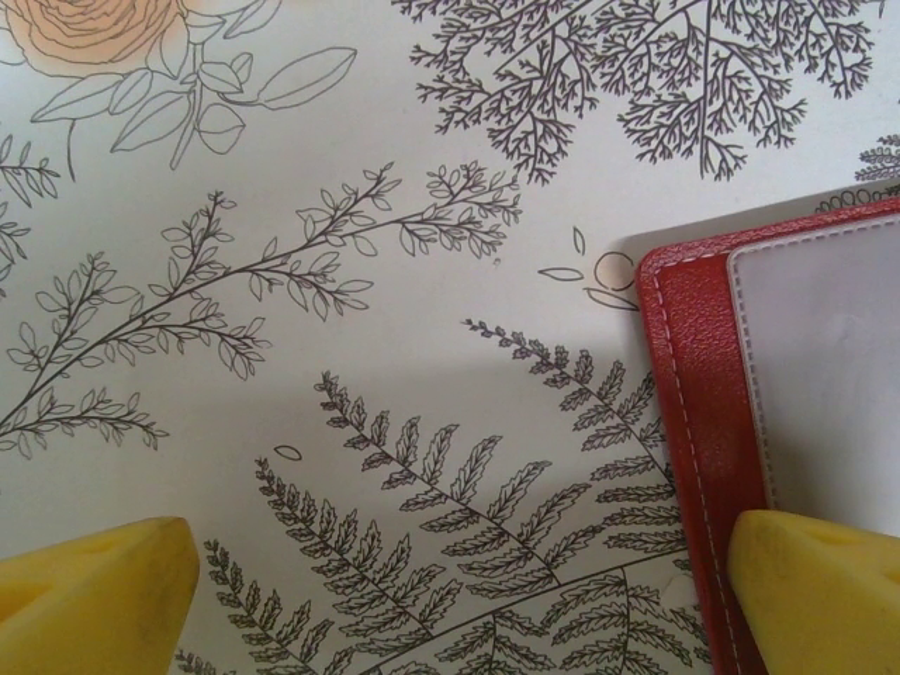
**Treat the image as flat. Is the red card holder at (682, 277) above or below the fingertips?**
above

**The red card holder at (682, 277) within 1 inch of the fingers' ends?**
no

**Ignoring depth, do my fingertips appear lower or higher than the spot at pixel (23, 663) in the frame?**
higher

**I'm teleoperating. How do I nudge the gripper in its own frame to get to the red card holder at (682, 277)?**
3.7 cm to the right / 4.0 cm up / 2.0 cm forward

